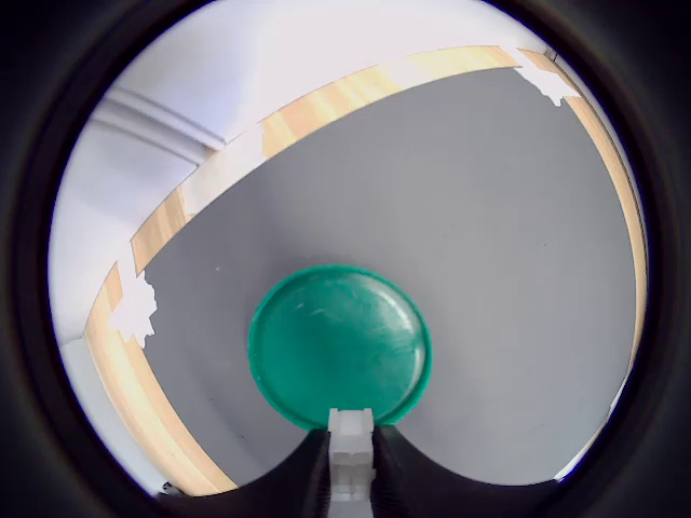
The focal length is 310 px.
Could you check if the green lid @ (340, 345) is closer to the camera than 30 cm?
Yep.
What's the straight distance from pixel (204, 420) over to the green lid @ (340, 345), in cm? Leave out the unit.
11.4
How far back from the lens is pixel (417, 178), in cm? Leave out the unit.
13.5
Tell me the distance from the viewpoint to pixel (482, 324). Give it in cm. Leave out the unit.
12.8
